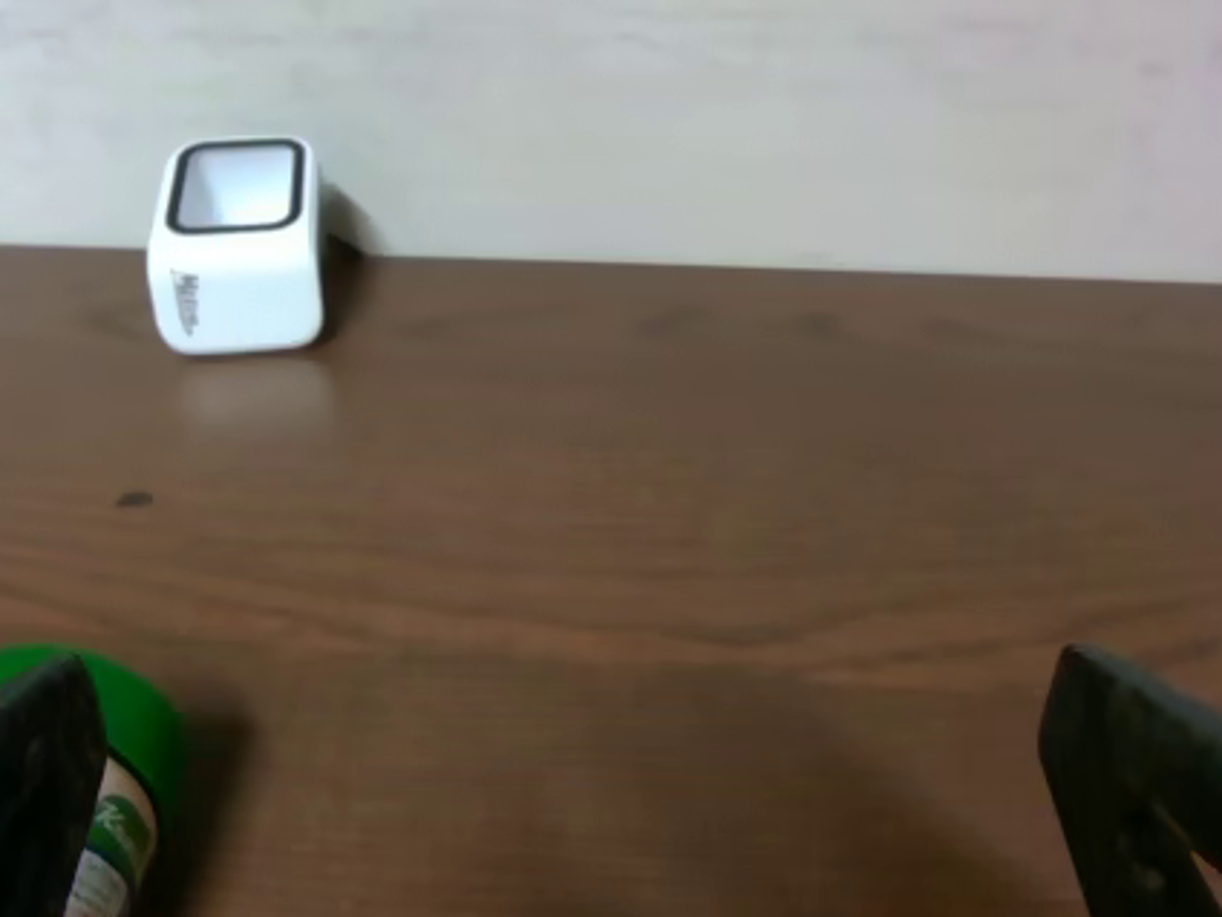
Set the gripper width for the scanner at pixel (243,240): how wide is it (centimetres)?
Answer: 8.9 cm
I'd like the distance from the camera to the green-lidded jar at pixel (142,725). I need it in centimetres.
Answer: 23.8 cm
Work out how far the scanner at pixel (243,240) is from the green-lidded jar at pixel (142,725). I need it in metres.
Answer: 0.302 m
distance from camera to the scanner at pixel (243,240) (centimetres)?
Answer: 48.5 cm
